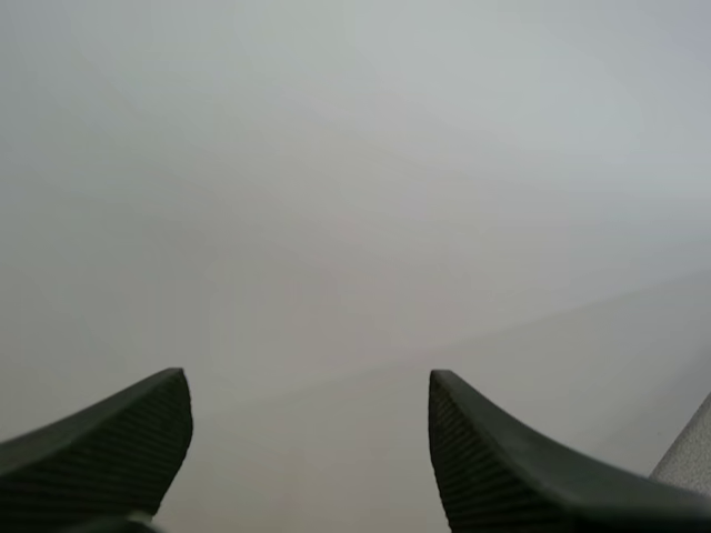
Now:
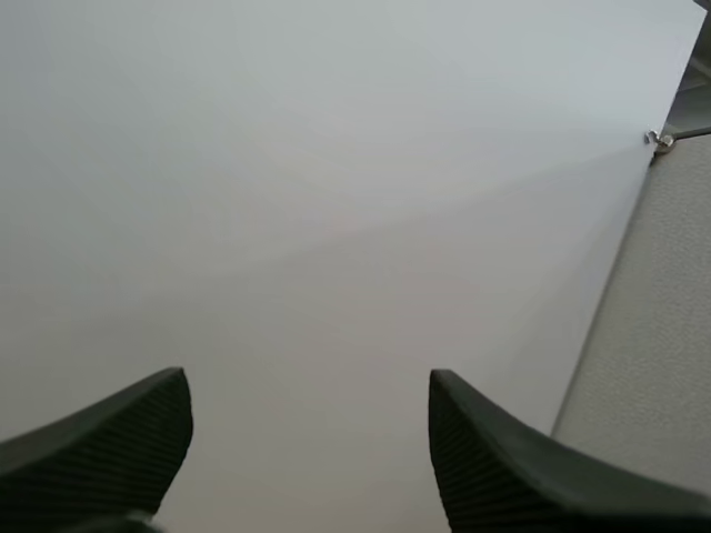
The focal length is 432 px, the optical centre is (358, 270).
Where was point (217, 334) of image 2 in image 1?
[260, 445]
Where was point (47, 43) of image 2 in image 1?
[74, 183]
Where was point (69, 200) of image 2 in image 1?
[114, 332]
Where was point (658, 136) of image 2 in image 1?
out of view
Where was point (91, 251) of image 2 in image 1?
[140, 376]
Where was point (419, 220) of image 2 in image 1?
[476, 340]
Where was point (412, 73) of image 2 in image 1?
[479, 169]
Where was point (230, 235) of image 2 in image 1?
[267, 360]
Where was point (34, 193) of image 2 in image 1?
[85, 328]
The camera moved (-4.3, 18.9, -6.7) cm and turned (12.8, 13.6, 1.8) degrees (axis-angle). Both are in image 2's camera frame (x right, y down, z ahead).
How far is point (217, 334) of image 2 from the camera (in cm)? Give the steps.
Match in image 1: (260, 445)
Lens distortion: small
Without the rotation = (260, 445) rotated by (-12.8, -13.6, -1.8) degrees = (129, 602)
Disparity in y = 602 - 334 = 268 px
Pixels from centre = 602 - 270 = 332 px
Depth = (focal length · move down - pixels from centre · move ahead) / disparity = (432 · 18.9 - 332 · (-6.7)) / 268 = (8164.8 - (-2224.4)) / 268 = 10389.2 / 268 = 38.8 cm
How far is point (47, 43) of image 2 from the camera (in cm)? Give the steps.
Match in image 1: (74, 183)
Lens distortion: small
Without the rotation = (74, 183) rotated by (-12.8, -13.6, -1.8) degrees = (-97, 285)
Disparity in y = 285 - 43 = 242 px
Pixels from centre = 285 - 270 = 15 px
Depth = (focal length · move down - pixels from centre · move ahead) / disparity = (432 · 18.9 - 15 · (-6.7)) / 242 = (8164.8 - (-100.5)) / 242 = 8265.3 / 242 = 34.2 cm
